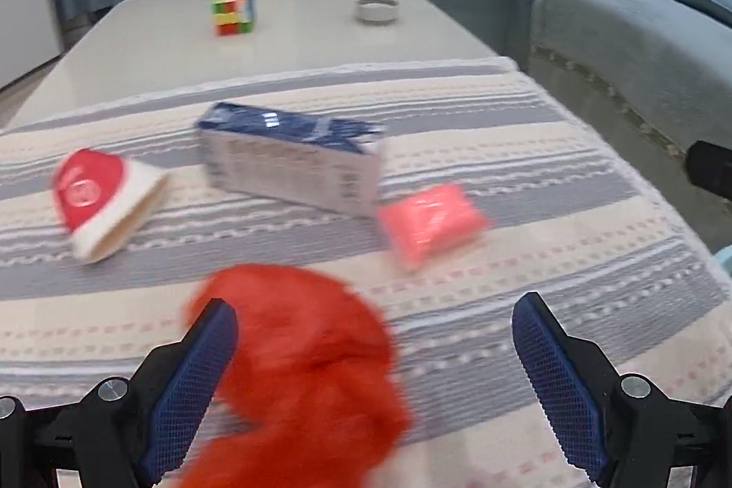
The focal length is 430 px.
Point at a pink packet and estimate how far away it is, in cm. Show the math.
Pixel: (432, 222)
Endpoints: (389, 242), (470, 200)
Apparent span = sqrt((470 - 389)**2 + (242 - 200)**2) = 91 px
Real span ~ 5.9 cm
Distance from the camera = focal length * real span / apparent span = 430 * 5.9 / 91 = 27.9 cm
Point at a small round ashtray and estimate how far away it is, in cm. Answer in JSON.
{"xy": [377, 10], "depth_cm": 63.7}
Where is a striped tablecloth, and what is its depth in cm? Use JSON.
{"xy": [32, 357], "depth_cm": 18.5}
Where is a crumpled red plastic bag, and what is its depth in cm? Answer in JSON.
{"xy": [294, 412], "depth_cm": 14.2}
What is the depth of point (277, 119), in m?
0.288
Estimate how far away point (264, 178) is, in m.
0.294
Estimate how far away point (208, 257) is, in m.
0.262
